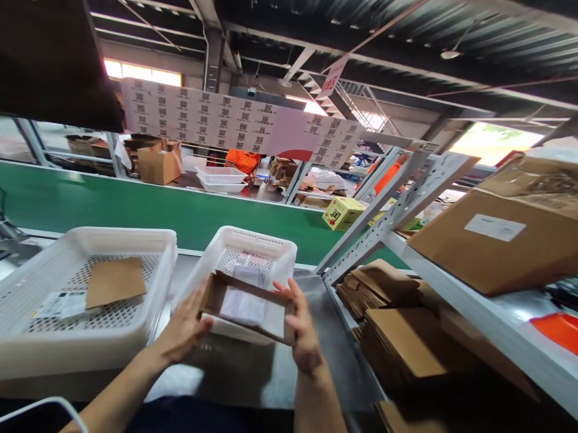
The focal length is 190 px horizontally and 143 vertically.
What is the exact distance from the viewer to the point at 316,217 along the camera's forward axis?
5.371ft

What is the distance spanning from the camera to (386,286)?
82.8 cm

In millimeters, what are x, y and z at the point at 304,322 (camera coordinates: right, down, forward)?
(20, 206, 291)

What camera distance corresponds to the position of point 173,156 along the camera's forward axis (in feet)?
4.748

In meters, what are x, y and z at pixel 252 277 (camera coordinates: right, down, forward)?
(-0.136, 0.295, 0.681)

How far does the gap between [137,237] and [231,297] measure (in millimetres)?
424

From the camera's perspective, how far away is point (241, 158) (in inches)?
77.12

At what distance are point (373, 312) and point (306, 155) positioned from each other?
687 millimetres

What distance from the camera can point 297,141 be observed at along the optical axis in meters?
0.527

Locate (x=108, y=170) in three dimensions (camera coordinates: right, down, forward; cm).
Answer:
(-165.5, -56.5, 143.5)

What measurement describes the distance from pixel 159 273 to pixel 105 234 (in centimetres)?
30.8

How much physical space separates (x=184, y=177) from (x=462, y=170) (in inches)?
100.10

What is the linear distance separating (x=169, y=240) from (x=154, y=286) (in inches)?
8.91

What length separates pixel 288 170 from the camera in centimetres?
234.2

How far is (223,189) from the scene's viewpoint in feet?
5.353

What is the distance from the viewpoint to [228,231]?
0.738 metres

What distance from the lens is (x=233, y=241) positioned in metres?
0.761
